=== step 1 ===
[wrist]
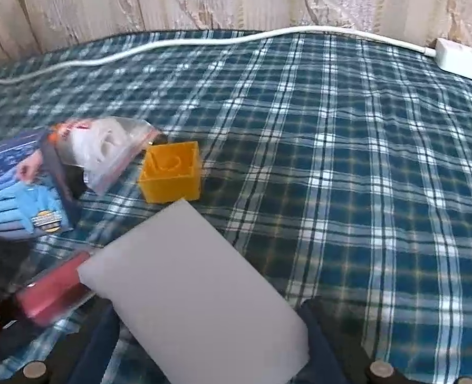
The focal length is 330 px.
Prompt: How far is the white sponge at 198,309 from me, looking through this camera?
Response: 10.3 centimetres

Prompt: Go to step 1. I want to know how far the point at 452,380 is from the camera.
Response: 10.0 centimetres

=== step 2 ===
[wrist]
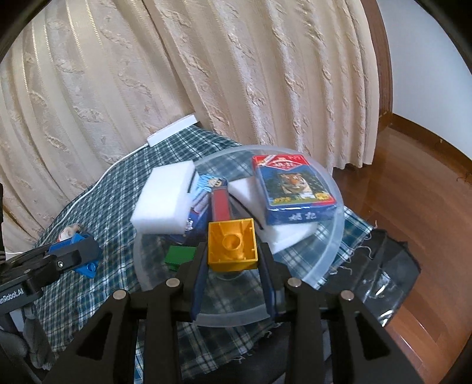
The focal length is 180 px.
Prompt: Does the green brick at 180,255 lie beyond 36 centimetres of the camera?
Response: nope

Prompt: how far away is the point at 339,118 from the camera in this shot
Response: 84.1 centimetres

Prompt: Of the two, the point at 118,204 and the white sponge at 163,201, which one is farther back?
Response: the point at 118,204

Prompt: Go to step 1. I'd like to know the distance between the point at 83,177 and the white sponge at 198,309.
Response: 12.8 centimetres

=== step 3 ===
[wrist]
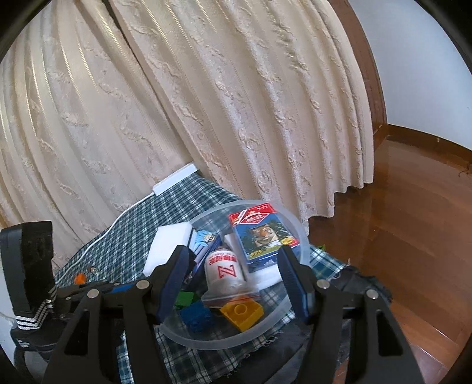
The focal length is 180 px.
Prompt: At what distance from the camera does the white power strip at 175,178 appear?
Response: 60.5 centimetres

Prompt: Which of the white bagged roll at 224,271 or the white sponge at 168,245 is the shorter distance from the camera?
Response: the white bagged roll

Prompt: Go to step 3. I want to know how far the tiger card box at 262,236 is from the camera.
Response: 19.5 centimetres

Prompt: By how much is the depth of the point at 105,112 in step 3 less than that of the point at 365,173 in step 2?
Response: 66.5 centimetres

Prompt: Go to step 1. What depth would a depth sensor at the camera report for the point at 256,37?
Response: 35.8 centimetres

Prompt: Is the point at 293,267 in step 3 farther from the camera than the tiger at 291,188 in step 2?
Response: nope

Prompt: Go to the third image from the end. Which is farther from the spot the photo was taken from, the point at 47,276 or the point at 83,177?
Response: the point at 83,177

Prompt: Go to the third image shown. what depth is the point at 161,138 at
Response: 56.9 centimetres

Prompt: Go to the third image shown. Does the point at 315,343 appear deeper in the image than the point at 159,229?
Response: nope

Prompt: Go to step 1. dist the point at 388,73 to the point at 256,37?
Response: 15.9 centimetres

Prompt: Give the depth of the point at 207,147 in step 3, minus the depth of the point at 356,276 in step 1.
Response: 45.6 centimetres

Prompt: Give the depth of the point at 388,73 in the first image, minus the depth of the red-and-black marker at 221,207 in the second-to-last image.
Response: 10.6 centimetres

